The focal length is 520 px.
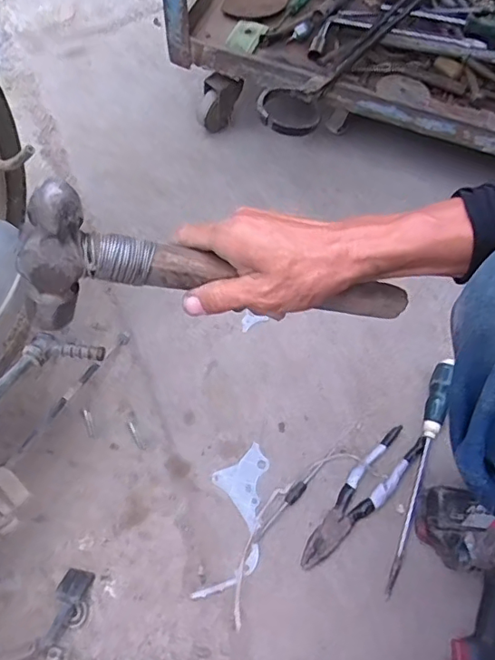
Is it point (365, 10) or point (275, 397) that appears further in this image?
point (365, 10)

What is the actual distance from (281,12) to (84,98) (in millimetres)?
344

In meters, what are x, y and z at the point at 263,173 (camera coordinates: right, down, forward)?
(0.025, -0.246, 0.825)

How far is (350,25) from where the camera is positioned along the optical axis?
80.6 cm

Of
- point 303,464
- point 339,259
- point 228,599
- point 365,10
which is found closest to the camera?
point 339,259

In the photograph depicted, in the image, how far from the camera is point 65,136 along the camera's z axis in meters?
0.84

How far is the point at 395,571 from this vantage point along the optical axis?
0.58 m

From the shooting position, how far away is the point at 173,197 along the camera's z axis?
79.5 cm

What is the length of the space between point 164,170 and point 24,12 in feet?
1.51

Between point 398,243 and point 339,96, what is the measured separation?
0.45m

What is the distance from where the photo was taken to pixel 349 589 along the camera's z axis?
0.58 m

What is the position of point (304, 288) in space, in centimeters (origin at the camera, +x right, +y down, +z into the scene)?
(4.0, -2.9, 37.3)

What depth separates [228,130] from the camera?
845 millimetres

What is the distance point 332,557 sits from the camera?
1.941 feet

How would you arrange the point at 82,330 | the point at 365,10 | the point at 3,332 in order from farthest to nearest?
1. the point at 365,10
2. the point at 82,330
3. the point at 3,332

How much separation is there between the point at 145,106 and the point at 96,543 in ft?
2.23

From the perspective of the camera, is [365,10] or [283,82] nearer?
[283,82]

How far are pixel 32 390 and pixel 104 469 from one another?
0.455 ft

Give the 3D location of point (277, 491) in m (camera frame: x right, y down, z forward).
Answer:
(0.036, 0.190, 0.616)

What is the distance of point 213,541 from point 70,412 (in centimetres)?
23.9

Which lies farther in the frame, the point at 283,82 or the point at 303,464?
the point at 283,82

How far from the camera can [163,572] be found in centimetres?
57.8

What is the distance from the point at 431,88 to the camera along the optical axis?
76.9cm
